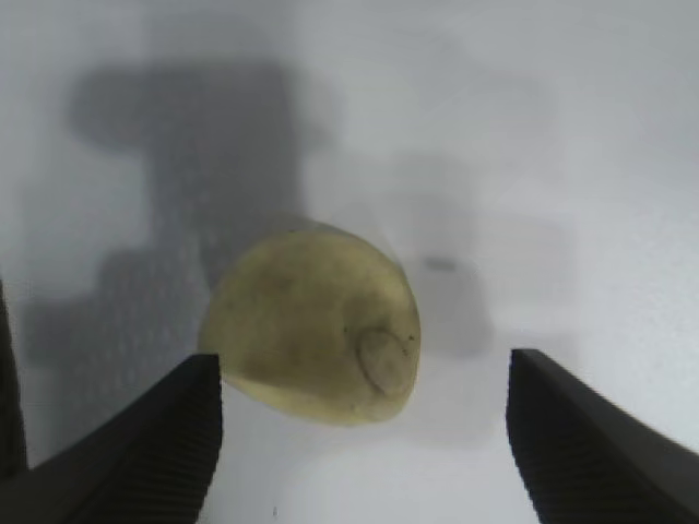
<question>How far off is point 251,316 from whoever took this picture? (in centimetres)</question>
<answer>That's 14.3 cm.</answer>
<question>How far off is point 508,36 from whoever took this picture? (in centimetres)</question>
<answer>That's 17.7 cm.</answer>
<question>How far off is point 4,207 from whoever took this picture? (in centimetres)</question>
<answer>That's 19.9 cm.</answer>
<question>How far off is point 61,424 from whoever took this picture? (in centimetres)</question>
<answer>That's 19.5 cm.</answer>
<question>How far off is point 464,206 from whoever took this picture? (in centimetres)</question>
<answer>That's 17.6 cm.</answer>
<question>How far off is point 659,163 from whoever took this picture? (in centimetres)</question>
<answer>That's 17.0 cm.</answer>
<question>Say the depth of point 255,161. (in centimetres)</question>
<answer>18.4 cm.</answer>
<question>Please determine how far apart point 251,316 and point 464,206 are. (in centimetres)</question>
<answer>It comes to 7.6 cm.</answer>
